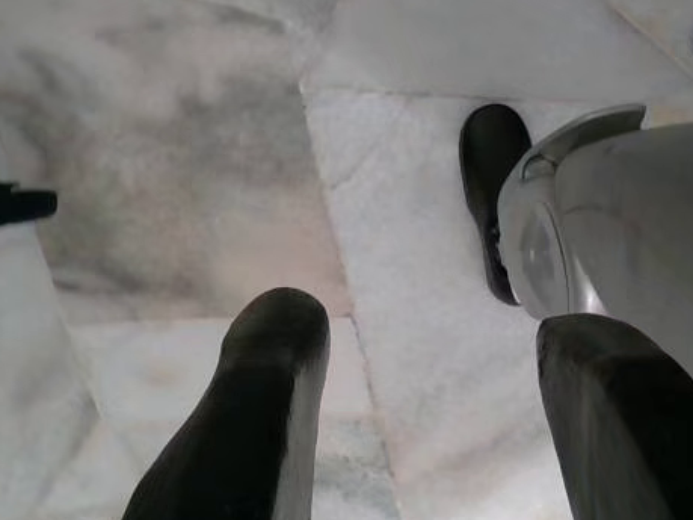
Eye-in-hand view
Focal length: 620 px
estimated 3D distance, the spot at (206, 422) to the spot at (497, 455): 61.8 cm
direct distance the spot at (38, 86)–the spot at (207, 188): 19.1 cm
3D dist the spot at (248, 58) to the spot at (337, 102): 9.2 cm
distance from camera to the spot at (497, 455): 62.9 cm
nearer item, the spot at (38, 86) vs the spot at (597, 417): The spot at (597, 417)
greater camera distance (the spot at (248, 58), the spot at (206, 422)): The spot at (248, 58)
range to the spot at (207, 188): 61.9 cm
